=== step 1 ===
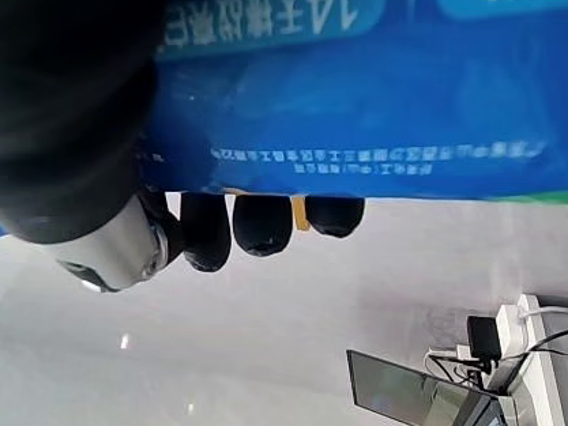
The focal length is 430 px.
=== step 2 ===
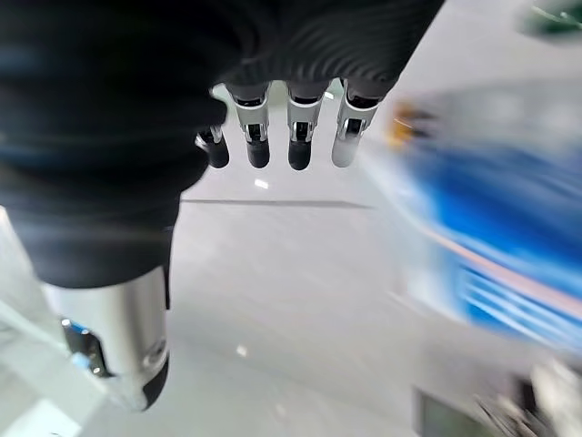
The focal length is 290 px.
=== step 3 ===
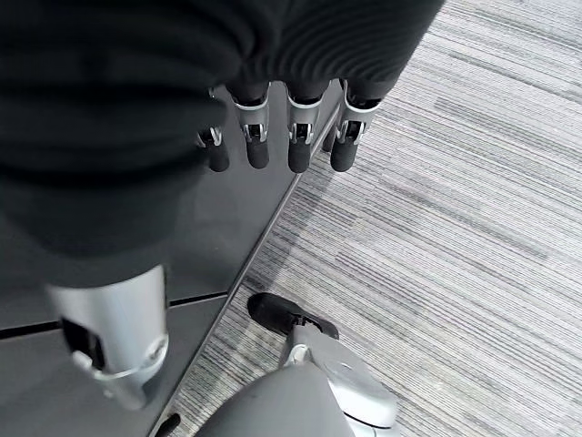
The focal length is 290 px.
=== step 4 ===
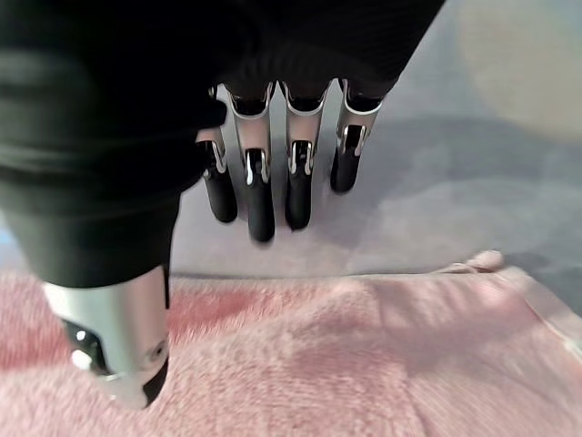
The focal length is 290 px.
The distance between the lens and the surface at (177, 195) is 0.06 meters.
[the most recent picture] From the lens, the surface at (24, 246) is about 0.06 meters away.
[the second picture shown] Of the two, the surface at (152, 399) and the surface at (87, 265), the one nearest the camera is the surface at (87, 265).
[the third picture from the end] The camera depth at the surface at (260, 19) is 0.06 meters.
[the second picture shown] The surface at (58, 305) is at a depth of 0.07 meters.
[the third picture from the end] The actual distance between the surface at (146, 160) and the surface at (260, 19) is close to 0.04 meters.
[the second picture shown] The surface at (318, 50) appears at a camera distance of 0.08 meters.
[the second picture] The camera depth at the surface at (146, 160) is 0.06 meters.
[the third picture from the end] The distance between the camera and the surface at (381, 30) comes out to 0.07 meters.
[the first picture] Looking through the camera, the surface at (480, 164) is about 0.08 meters away.
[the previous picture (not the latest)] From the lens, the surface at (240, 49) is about 0.06 meters away.
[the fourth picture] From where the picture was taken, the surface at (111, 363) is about 0.08 meters away.
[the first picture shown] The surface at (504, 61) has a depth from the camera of 0.07 meters.
